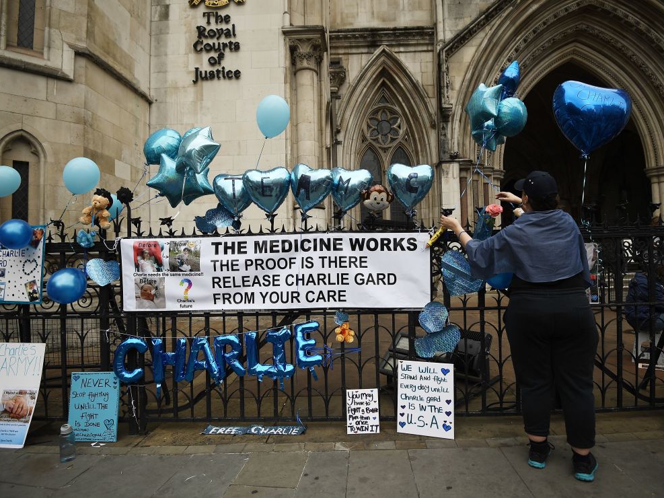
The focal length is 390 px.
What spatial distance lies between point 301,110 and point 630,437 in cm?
789

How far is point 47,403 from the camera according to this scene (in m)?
4.33

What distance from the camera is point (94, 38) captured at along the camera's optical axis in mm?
7573

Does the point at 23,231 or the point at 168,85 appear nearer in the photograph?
the point at 23,231

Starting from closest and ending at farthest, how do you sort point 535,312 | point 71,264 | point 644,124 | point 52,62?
point 535,312 < point 71,264 < point 52,62 < point 644,124

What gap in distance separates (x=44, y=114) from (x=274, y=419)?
688cm

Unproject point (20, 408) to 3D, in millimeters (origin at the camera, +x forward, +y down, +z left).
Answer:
(3597, 1487, 2900)

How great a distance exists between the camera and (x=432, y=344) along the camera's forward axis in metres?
3.60

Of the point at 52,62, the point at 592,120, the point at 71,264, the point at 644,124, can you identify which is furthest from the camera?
the point at 644,124

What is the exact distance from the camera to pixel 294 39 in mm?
8599

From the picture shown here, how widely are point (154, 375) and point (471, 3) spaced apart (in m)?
13.6

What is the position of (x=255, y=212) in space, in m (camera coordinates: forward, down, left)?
(8.69, -0.81, 1.72)

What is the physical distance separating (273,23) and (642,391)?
9.24 m

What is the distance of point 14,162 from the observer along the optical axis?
6844 millimetres

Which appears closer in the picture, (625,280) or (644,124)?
(625,280)

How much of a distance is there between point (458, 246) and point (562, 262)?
1.09m

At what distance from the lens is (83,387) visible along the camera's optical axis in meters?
3.65

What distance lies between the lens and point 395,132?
42.6 ft

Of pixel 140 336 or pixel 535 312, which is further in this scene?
pixel 140 336

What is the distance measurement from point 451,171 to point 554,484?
10172mm

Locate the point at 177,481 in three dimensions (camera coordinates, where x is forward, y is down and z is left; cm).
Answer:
(292, 176, 116)

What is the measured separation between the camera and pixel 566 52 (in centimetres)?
1301

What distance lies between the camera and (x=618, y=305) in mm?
3734
